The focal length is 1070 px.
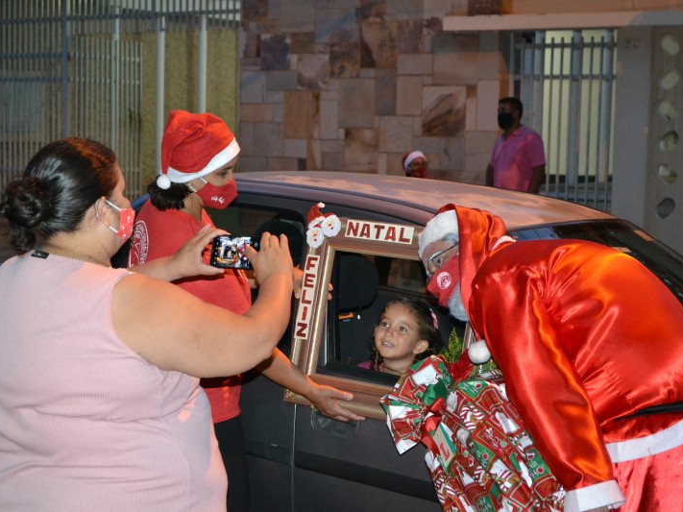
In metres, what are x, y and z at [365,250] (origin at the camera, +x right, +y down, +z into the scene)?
(0.08, -0.02, 3.56)

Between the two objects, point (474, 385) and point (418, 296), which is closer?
point (474, 385)

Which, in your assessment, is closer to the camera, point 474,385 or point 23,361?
point 23,361

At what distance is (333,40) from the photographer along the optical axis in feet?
40.5

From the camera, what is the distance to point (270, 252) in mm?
2734

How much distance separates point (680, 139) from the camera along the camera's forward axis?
37.1 ft

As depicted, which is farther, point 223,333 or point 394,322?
point 394,322

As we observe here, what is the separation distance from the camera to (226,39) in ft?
47.6

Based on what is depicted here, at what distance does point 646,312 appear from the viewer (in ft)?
8.96

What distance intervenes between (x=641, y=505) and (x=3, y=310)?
1623 mm

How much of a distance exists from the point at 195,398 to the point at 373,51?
9879 mm

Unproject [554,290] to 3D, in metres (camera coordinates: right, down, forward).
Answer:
(0.54, 0.09, 2.71)

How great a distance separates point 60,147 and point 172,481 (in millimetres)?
824

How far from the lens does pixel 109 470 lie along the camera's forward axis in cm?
241

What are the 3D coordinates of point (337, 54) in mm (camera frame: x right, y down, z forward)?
(-44, -2315, 12329)

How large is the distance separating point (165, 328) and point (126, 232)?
340mm

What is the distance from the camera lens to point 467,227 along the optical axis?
2959 mm

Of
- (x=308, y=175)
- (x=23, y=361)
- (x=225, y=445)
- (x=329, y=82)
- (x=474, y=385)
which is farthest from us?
(x=329, y=82)

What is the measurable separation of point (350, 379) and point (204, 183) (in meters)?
0.86

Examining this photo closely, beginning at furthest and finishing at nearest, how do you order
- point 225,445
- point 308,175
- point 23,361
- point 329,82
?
point 329,82
point 308,175
point 225,445
point 23,361

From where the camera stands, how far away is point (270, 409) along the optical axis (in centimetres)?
374

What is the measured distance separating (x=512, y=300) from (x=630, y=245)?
1.43 metres

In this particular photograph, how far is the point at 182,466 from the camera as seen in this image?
250 centimetres
